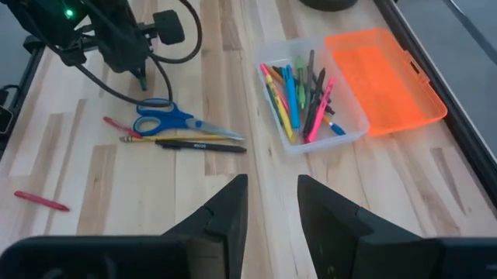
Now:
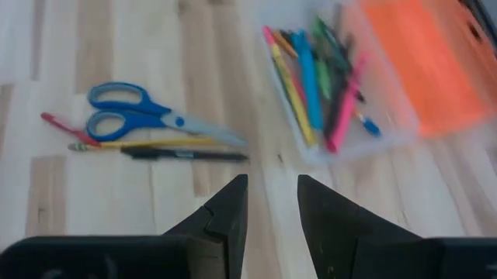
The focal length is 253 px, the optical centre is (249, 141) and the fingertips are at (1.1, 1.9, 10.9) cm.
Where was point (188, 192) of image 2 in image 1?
[200, 172]
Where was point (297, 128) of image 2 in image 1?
[282, 129]
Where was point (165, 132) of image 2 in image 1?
[188, 130]
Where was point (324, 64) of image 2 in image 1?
[303, 87]
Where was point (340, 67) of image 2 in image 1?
[314, 89]
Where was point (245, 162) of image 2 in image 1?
[243, 153]
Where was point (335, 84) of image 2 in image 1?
[310, 100]
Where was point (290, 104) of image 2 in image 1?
[278, 113]
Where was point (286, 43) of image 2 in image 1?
[276, 74]
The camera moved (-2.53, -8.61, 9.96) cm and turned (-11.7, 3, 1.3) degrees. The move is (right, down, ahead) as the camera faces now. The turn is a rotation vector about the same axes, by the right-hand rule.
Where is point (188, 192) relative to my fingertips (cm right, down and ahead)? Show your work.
In image 1: (200, 172)
Lens distortion: small
Without the rotation = (200, 172) rotated by (11.7, -3, -1.3) degrees = (186, 121)
Disparity in y = 121 - 192 = -71 px
Pixels from centre = 121 - 141 = -20 px
Depth = (focal length * move down - pixels from centre * move ahead) / disparity = (253 * (-8.61) - (-20) * 9.96) / (-71) = (-2178.33 - (-199.2)) / (-71) = -1979.13 / (-71) = 27.9 cm
Right of the camera = (x - centre x) * depth / focal length = (188 - 249) * 27.9 / 253 = -6.7 cm
Down from the camera = (y - centre y) * depth / focal length = (192 - 141) * 27.9 / 253 = 5.6 cm
Offset = (right, down, depth) - fingertips = (-6.7, 5.6, 27.9) - (1.1, 1.9, 10.9) = (-7.8, 3.7, 17.0) cm
Between the fingers? no
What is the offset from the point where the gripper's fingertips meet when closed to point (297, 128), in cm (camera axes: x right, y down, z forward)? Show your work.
In image 1: (282, 129)
Lens distortion: small
Without the rotation = (282, 129) rotated by (11.7, -3, -1.3) degrees = (269, 76)
Disparity in y = 76 - 128 = -52 px
Pixels from centre = 76 - 141 = -65 px
Depth = (focal length * move down - pixels from centre * move ahead) / disparity = (253 * (-8.61) - (-65) * 9.96) / (-52) = (-2178.33 - (-647.4)) / (-52) = -1530.93 / (-52) = 29.4 cm
Right of the camera = (x - centre x) * depth / focal length = (297 - 249) * 29.4 / 253 = 5.6 cm
Down from the camera = (y - centre y) * depth / focal length = (128 - 141) * 29.4 / 253 = -1.5 cm
Offset = (right, down, depth) - fingertips = (5.6, -1.5, 29.4) - (1.1, 1.9, 10.9) = (4.5, -3.4, 18.5) cm
Between the fingers? no
